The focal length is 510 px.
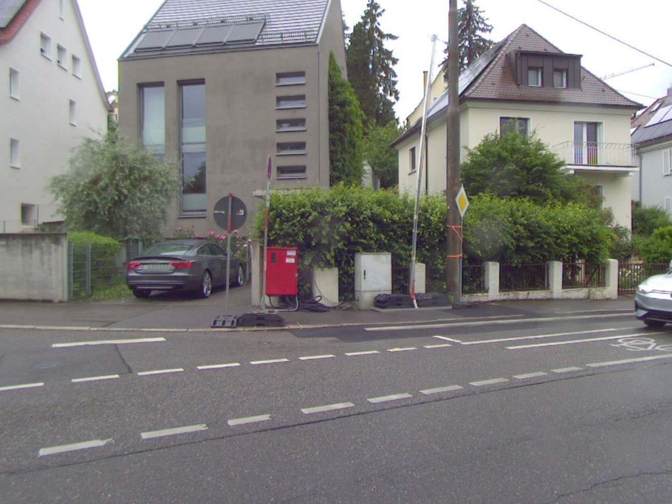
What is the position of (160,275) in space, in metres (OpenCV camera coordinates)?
(-4.04, 0.52, 11.68)

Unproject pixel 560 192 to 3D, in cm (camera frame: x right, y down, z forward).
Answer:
(825, -208, 1885)

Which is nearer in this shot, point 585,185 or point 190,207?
point 190,207

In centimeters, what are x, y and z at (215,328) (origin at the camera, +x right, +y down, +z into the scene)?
(-201, 122, 850)

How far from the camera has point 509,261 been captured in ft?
44.6

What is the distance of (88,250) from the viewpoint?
41.7 feet

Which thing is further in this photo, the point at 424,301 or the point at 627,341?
the point at 424,301

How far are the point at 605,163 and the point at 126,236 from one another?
21.2 m

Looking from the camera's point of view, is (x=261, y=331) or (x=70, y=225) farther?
(x=70, y=225)

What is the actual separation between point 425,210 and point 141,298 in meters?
7.08

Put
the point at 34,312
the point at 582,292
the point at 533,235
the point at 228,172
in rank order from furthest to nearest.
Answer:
the point at 228,172, the point at 582,292, the point at 533,235, the point at 34,312

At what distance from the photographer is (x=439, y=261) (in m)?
12.8

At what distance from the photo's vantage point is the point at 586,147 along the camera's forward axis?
23949 millimetres

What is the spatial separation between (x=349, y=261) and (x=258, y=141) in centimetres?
859

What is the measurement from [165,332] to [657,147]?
120ft

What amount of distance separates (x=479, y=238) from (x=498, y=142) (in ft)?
23.7

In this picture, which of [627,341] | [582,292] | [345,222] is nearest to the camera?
[627,341]

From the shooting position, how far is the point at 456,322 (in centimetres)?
973

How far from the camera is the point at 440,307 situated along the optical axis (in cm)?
1138

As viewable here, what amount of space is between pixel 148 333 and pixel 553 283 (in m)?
11.4

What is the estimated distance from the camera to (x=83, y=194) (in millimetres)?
14697

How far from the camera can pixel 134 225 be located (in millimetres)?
17229

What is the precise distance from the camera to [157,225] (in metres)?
15.5
